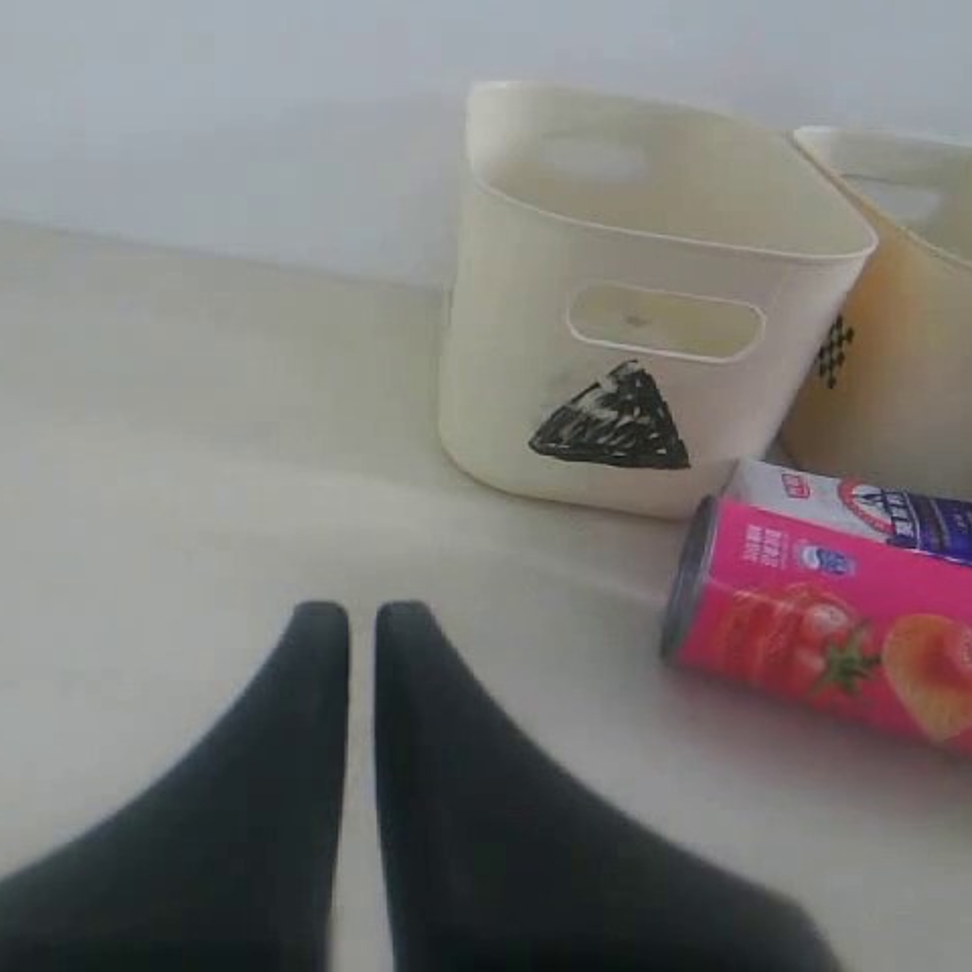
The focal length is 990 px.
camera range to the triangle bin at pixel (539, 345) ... 42.2 centimeters
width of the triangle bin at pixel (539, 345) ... 15.6 centimeters
